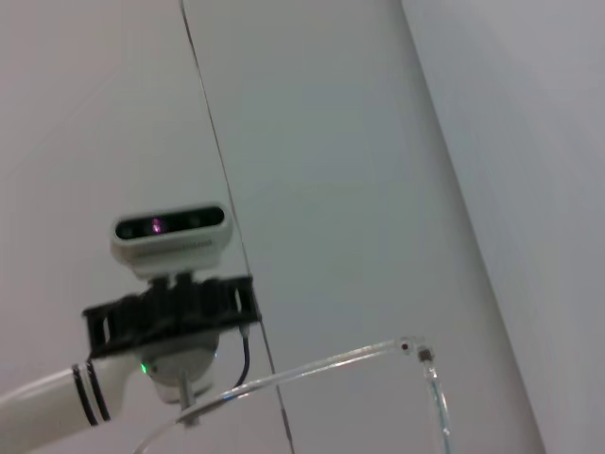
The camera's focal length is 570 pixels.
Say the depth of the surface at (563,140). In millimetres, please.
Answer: 719 mm
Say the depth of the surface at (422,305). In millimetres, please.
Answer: 951 mm
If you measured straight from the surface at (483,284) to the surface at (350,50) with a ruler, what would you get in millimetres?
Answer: 458 mm
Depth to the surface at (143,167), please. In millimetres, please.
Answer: 908 mm
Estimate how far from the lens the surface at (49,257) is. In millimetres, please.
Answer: 863 mm
